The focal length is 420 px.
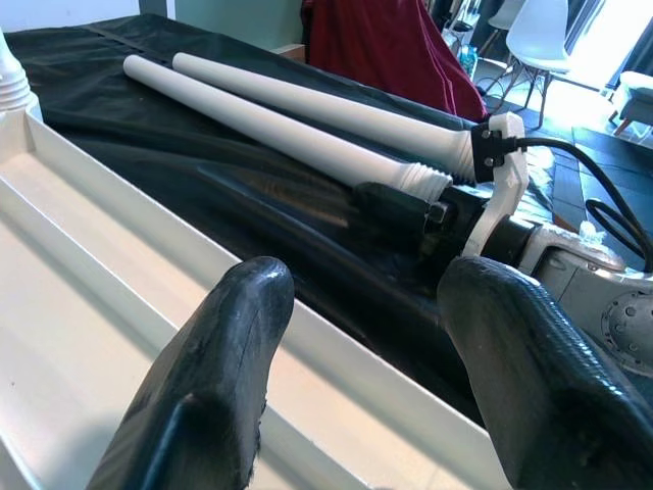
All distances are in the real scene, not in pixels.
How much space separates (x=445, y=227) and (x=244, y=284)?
0.812ft

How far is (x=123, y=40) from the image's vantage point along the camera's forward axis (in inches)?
26.82

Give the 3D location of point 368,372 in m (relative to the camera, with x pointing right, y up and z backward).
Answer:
(0.022, -0.075, -0.241)

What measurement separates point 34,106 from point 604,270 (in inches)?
18.19

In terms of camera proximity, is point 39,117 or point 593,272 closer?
point 593,272

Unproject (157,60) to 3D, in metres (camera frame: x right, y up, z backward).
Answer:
(-0.269, 0.284, -0.637)

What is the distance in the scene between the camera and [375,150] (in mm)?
471

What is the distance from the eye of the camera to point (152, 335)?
23.7 cm

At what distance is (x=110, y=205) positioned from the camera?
0.323m

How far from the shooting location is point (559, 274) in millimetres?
267

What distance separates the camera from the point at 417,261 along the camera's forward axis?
341 millimetres

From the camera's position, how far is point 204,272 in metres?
0.284

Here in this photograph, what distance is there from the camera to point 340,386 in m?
0.252

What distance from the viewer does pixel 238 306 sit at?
0.073m

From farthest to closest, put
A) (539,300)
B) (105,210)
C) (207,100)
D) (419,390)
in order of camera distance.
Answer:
(207,100), (105,210), (419,390), (539,300)

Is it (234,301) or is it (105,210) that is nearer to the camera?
(234,301)

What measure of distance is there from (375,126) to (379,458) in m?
0.331

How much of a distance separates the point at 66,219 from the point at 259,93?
11.63 inches

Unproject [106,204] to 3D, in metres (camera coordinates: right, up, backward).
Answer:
(-0.177, 0.031, -0.325)

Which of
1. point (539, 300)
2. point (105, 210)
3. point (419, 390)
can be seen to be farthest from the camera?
point (105, 210)

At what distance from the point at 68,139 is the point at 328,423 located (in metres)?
0.384

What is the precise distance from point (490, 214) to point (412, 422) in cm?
14.8

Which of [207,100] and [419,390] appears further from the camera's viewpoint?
[207,100]
